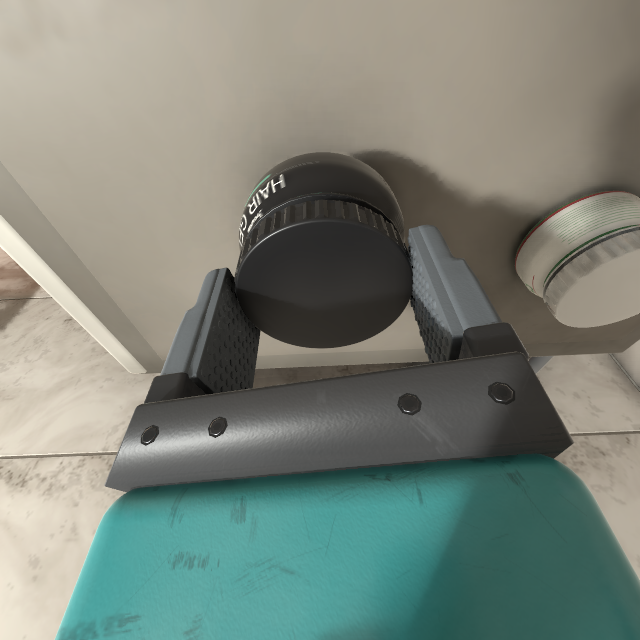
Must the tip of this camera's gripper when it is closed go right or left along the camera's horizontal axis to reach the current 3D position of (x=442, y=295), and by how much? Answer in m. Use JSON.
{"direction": "right", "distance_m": 0.034}

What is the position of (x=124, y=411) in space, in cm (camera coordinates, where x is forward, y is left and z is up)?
(41.5, 27.6, -12.9)

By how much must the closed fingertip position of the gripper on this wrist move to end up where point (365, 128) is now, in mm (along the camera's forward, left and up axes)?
(18, -21, 80)

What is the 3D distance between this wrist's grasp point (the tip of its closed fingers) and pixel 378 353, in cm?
19.2

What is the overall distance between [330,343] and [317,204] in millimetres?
69

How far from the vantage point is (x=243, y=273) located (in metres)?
0.112

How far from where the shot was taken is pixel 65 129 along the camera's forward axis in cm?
14.5

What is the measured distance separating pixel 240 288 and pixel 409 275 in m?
0.067

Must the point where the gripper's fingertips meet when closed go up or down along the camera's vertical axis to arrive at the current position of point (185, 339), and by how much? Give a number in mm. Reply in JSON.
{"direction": "down", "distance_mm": 23}

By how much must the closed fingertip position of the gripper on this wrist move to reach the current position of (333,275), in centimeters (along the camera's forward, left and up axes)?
(-1.7, -0.3, 0.1)

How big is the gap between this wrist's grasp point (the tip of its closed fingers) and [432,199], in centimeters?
9.9

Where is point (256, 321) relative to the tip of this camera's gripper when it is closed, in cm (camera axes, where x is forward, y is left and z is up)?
(0.3, 3.1, -1.7)

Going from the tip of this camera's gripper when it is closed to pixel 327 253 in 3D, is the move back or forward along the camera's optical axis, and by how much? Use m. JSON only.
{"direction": "back", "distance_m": 0.025}

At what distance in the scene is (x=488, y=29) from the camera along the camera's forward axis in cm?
12.2

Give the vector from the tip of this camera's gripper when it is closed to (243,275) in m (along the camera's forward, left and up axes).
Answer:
(-0.018, 0.031, 0.000)

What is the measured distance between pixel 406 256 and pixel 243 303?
0.068 m

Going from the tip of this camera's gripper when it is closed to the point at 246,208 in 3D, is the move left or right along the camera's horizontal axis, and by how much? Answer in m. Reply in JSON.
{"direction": "left", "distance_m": 0.034}

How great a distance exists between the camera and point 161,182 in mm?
166

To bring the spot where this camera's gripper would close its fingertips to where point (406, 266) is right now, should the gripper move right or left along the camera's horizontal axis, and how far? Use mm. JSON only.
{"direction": "right", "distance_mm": 31}

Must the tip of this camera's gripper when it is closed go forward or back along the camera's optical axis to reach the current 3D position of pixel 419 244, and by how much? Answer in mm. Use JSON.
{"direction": "back", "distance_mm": 28}
